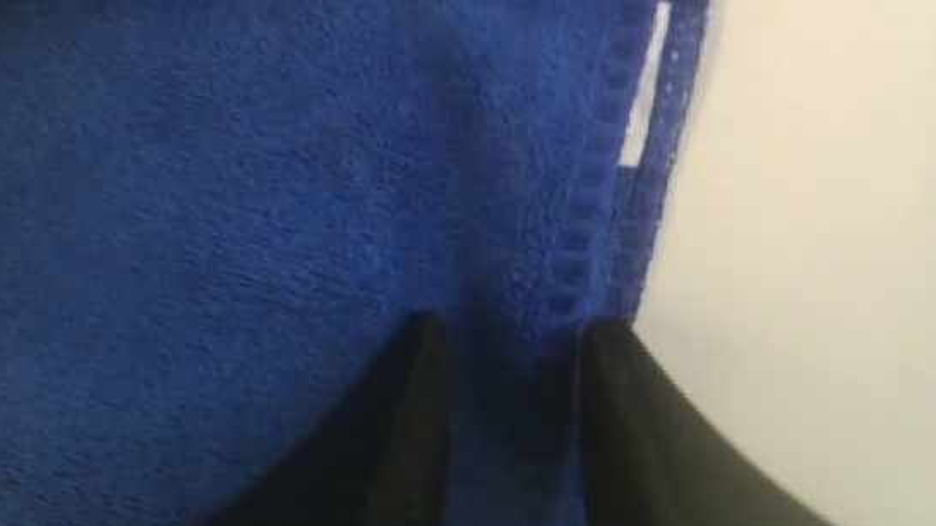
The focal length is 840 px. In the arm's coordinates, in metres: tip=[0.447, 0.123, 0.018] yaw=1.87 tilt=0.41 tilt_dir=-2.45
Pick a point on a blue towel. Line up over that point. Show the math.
Blue towel: pixel (306, 36)
Spot straight below the gripper: (514, 367)
Offset right in the picture ≈ -0.034 m
Offset up in the picture ≈ 0.049 m
Picture right, in the arm's axes = (cos(yaw), sin(yaw)) = (cos(1.87), sin(1.87)) = (-0.295, 0.956)
Picture up, in the arm's axes = (-sin(yaw), cos(yaw)) = (-0.956, -0.295)
Move = offset right × picture right + offset up × picture up = -0.034 × (-0.295, 0.956) + 0.049 × (-0.956, -0.295) = (-0.037, -0.047) m
Target = tip + move = (0.447, 0.123) + (-0.037, -0.047) = (0.410, 0.076) m
Length of the move = √((-0.037)² + (-0.047)²) = 0.060 m
Already lined up (within 0.02 m)? 0.060 ≥ 0.02, so no
